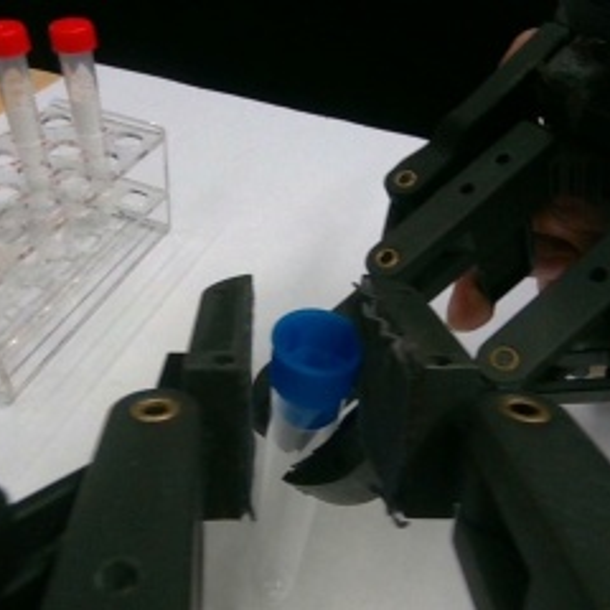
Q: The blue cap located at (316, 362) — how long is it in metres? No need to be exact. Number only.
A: 0.02
